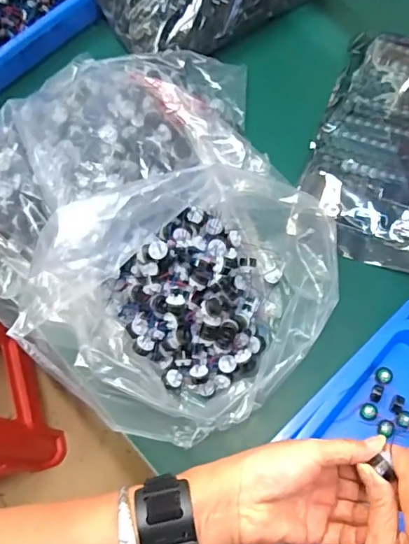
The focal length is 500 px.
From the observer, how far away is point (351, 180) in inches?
26.48

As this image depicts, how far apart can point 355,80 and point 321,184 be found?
184mm

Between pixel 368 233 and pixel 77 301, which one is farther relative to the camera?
pixel 368 233

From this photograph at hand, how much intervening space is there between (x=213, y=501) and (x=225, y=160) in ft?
1.462

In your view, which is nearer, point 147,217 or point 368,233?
point 147,217

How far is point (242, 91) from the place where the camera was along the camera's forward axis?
77.3cm

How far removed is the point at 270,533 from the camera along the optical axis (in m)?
0.314

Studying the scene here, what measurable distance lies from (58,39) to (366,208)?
0.528 m

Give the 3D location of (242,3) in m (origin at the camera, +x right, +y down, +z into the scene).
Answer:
(0.059, -0.381, 0.769)

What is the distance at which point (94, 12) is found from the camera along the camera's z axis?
832mm

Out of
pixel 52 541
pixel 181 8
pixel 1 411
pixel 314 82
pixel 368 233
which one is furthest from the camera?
pixel 1 411

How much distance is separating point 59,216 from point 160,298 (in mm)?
141

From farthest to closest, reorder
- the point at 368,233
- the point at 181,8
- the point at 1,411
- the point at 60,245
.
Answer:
the point at 1,411 → the point at 181,8 → the point at 368,233 → the point at 60,245

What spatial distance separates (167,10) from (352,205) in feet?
1.223

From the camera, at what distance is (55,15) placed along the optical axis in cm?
80.2

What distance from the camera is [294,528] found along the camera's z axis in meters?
0.332

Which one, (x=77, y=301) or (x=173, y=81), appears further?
(x=173, y=81)

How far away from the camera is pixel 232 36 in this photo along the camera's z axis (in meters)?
0.796

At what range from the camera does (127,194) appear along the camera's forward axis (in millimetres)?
527

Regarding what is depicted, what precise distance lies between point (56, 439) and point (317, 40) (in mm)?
1103

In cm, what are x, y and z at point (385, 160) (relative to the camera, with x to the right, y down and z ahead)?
(25.5, -15.4, 70.3)

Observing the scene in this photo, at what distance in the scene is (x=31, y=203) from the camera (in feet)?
2.140

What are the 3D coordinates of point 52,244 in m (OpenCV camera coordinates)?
(-0.149, -0.025, 0.525)
